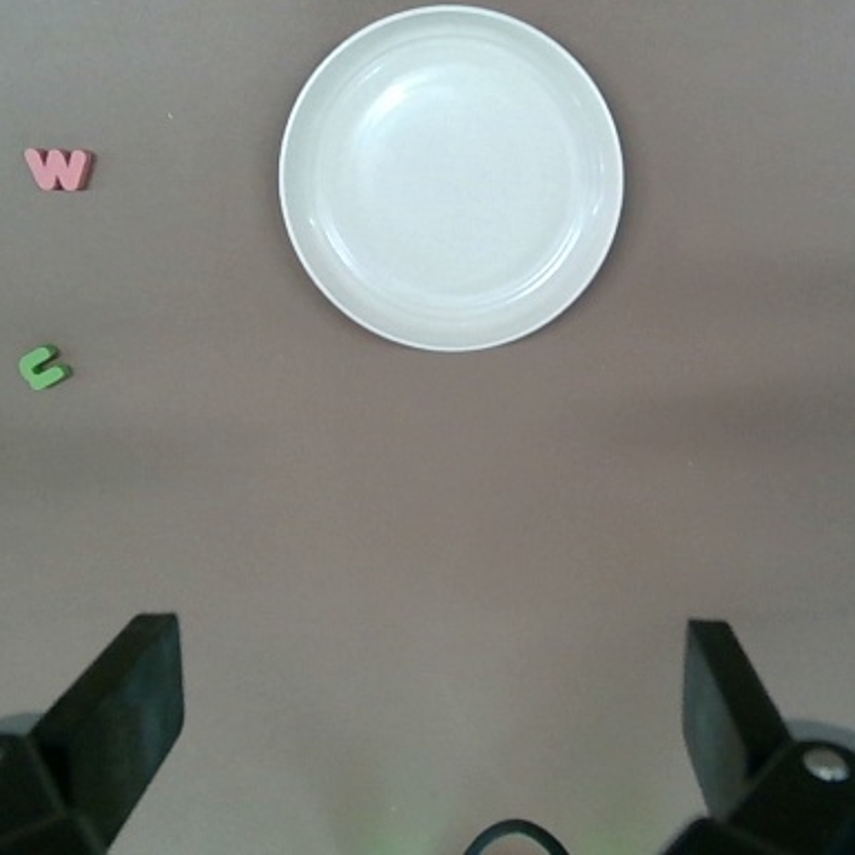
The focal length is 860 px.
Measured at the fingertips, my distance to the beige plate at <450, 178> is thirty-eight centimetres.
